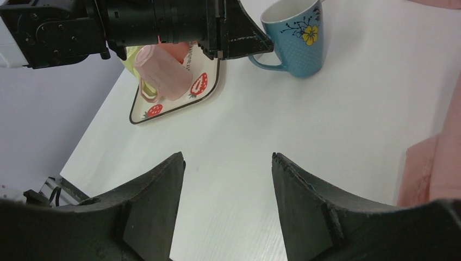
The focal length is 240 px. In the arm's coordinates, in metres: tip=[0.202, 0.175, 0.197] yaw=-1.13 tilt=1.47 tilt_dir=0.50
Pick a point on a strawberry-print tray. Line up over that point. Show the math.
Strawberry-print tray: at (204, 67)
Where the gripper would land: (306, 216)
Offset right in the image ≈ -0.172 m
Offset up in the image ≈ 0.349 m
Image right, in the arm's axes = (cos(yaw), sin(yaw)) = (cos(-1.13), sin(-1.13)) = (0.427, -0.904)
Image up, in the arm's axes = (-sin(yaw), cos(yaw)) = (0.904, 0.427)
Move = offset right × image right + offset up × image up = -0.172 × (0.427, -0.904) + 0.349 × (0.904, 0.427) = (0.242, 0.305) m
Target = tip + move = (0.202, 0.175) + (0.242, 0.305) = (0.444, 0.480) m
Length of the move = √(0.242² + 0.305²) = 0.389 m
Already lined up (within 0.02 m)? 0.389 ≥ 0.02, so no
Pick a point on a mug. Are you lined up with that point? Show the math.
Mug: at (162, 72)
Where the gripper would land: (306, 216)
Offset right in the image ≈ -0.221 m
Offset up in the image ≈ 0.296 m
Image right, in the arm's axes = (cos(yaw), sin(yaw)) = (cos(-1.13), sin(-1.13)) = (0.427, -0.904)
Image up, in the arm's axes = (-sin(yaw), cos(yaw)) = (0.904, 0.427)
Move = offset right × image right + offset up × image up = -0.221 × (0.427, -0.904) + 0.296 × (0.904, 0.427) = (0.173, 0.326) m
Target = tip + move = (0.202, 0.175) + (0.173, 0.326) = (0.375, 0.501) m
Length of the move = √(0.173² + 0.326²) = 0.369 m
Lined up (within 0.02 m)? 0.369 ≥ 0.02, so no
